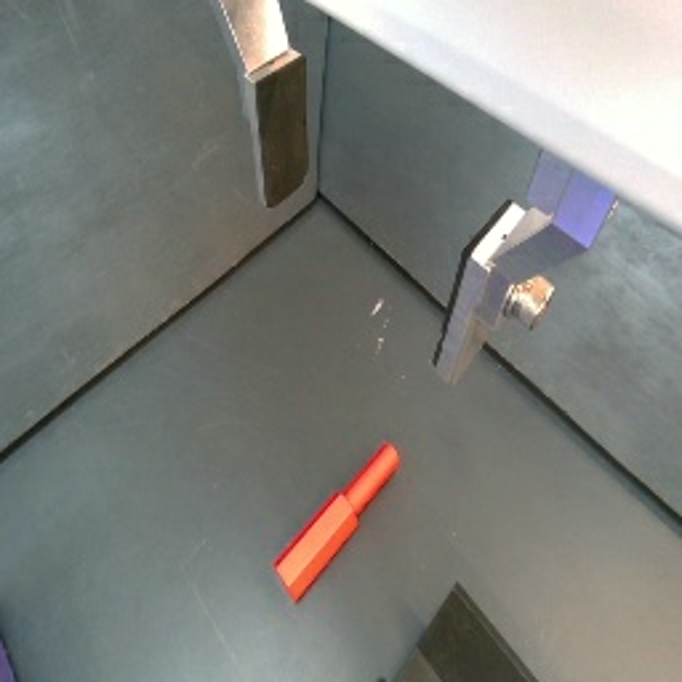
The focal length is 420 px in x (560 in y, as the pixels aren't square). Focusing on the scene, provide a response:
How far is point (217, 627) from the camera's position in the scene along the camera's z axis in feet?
0.844

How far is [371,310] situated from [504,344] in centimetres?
11.4

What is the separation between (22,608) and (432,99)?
425 millimetres

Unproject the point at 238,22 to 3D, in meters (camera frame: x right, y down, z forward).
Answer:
(-0.030, -0.078, 0.133)

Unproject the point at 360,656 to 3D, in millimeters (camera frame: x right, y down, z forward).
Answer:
(17, 142, 251)

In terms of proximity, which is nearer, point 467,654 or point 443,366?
point 443,366

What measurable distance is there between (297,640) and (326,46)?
1.349ft

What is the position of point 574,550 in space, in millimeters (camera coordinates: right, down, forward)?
(163, 105, 279)

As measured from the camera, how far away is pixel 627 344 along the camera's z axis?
0.982ft

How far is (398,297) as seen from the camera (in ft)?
1.252

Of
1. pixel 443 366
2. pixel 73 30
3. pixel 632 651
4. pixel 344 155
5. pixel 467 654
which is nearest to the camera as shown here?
pixel 443 366

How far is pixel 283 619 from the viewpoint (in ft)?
0.853

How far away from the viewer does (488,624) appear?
0.226 meters

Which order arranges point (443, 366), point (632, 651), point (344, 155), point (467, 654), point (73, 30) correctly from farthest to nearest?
1. point (344, 155)
2. point (73, 30)
3. point (632, 651)
4. point (467, 654)
5. point (443, 366)

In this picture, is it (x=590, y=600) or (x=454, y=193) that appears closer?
(x=590, y=600)

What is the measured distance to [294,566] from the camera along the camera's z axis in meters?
0.255

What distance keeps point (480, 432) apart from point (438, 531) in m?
0.070

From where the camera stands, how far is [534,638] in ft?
0.838

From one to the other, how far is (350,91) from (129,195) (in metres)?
0.225

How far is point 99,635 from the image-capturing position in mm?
255

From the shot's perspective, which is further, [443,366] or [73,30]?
[73,30]

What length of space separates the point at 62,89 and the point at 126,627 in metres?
0.292

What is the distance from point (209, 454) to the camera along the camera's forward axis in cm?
31.1
